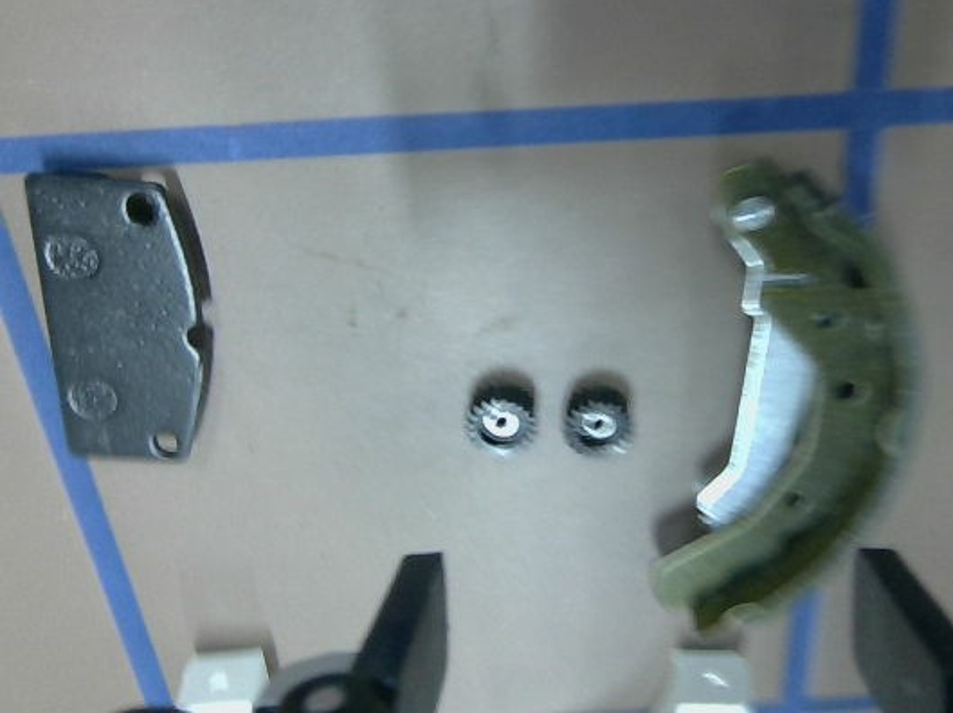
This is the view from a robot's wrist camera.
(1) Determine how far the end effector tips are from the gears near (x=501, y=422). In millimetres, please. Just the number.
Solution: 112
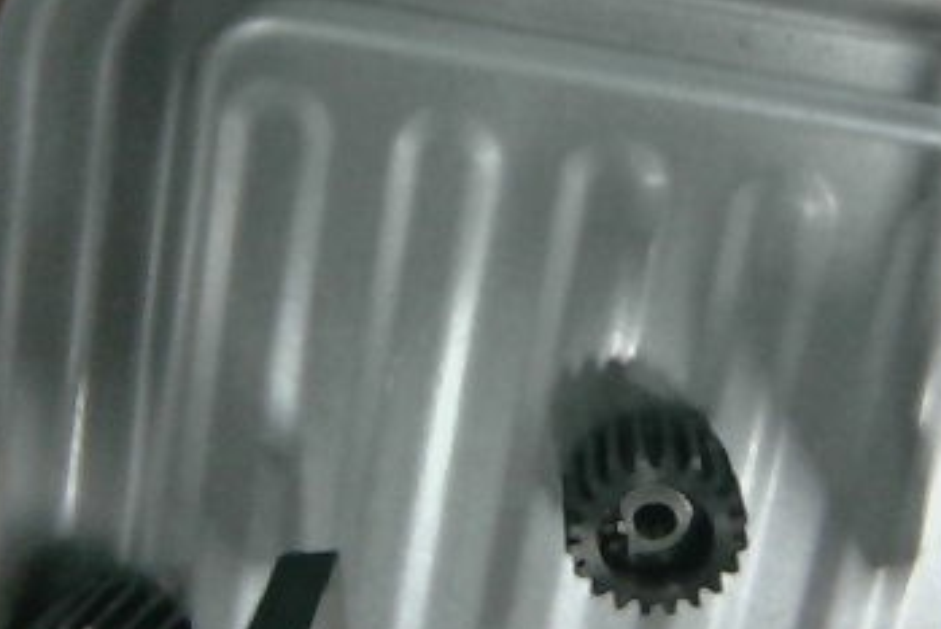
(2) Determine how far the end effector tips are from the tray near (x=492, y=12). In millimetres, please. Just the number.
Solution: 77
